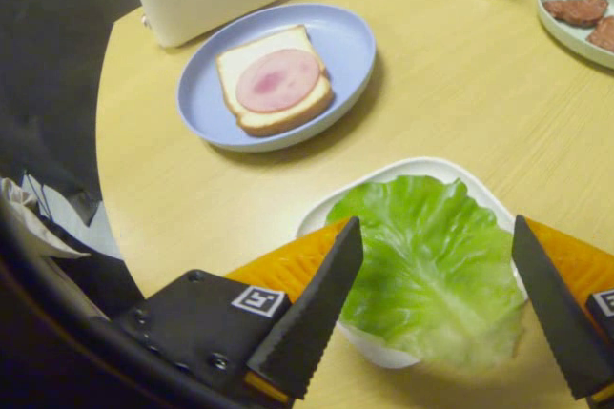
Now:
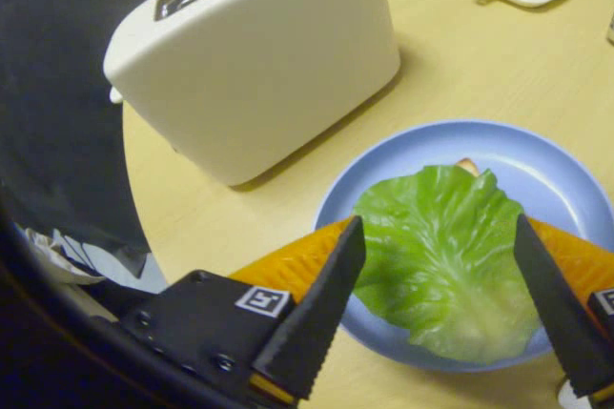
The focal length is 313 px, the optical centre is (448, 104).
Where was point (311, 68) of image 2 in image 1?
out of view
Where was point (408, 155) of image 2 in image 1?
[270, 28]
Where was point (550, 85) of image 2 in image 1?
[392, 5]
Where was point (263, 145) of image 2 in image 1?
[197, 21]
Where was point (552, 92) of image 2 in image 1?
[391, 9]
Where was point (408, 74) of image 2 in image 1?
out of view
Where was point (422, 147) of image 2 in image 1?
[280, 23]
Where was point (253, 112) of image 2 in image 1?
out of view
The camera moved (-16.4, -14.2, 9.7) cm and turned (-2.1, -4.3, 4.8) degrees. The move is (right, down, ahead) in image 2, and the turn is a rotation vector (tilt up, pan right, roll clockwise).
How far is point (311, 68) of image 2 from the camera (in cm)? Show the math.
Same point in image 1: out of view, so can't triangulate
Depth ≈ 20.5 cm
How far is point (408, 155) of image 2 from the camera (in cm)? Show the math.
Same point in image 1: (270, 28)
Lens distortion: too large to triangulate
Depth ≈ 23.2 cm
